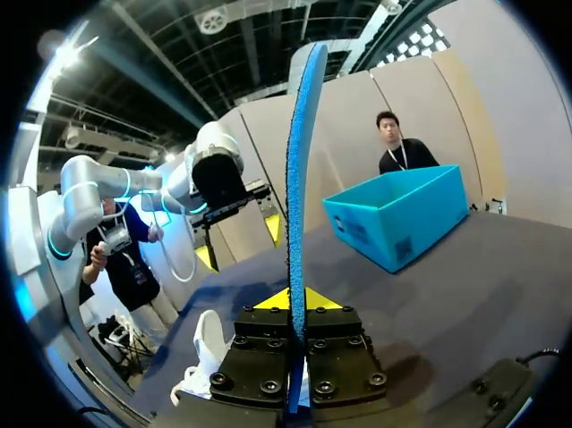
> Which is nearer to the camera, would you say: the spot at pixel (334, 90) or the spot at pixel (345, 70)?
spot at pixel (334, 90)
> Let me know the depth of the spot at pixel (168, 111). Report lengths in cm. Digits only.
411.3
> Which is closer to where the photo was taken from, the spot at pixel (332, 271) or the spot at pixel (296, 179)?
spot at pixel (296, 179)
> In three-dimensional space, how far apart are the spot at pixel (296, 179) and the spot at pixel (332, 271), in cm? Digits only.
42.1
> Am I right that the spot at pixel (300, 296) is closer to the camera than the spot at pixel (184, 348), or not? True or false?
true
